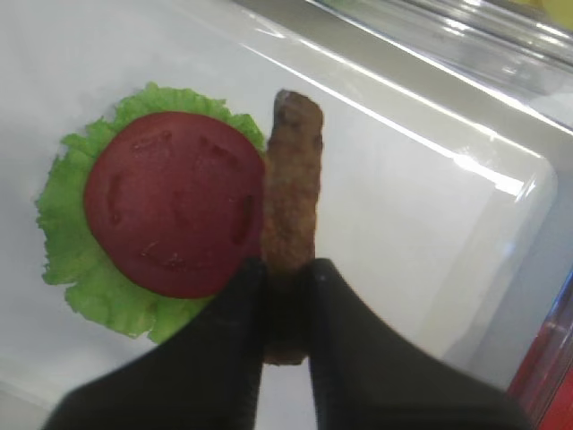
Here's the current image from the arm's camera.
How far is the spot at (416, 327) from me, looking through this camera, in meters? 0.239 m, roughly.
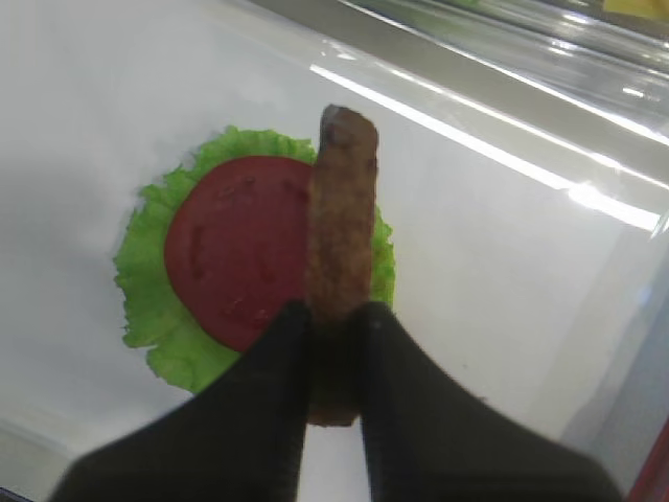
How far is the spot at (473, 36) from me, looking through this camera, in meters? 0.228 m, roughly.
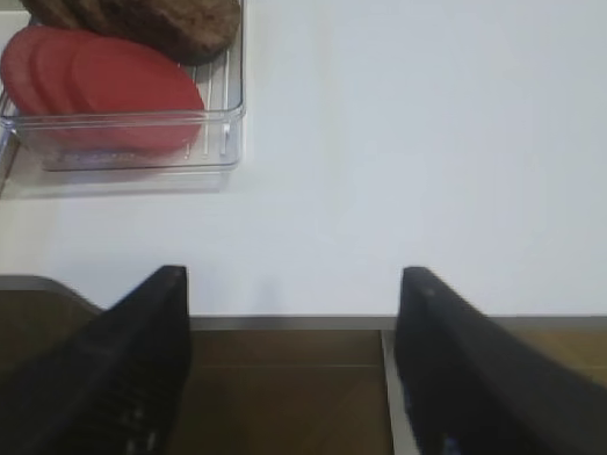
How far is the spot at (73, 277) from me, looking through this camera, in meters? 0.301 m, roughly.
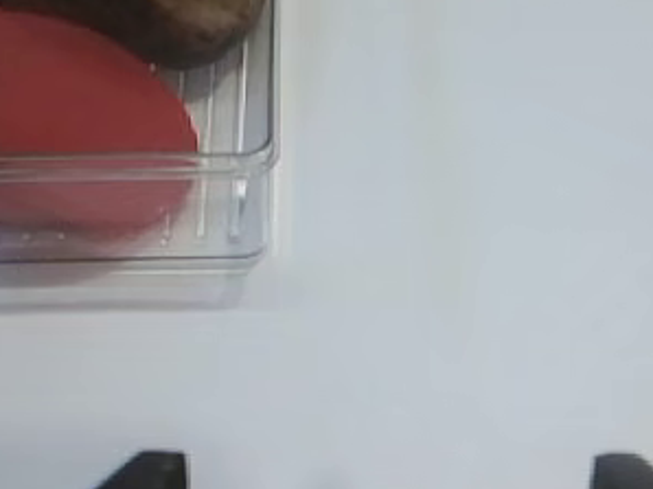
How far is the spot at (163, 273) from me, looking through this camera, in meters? 0.346 m, roughly.
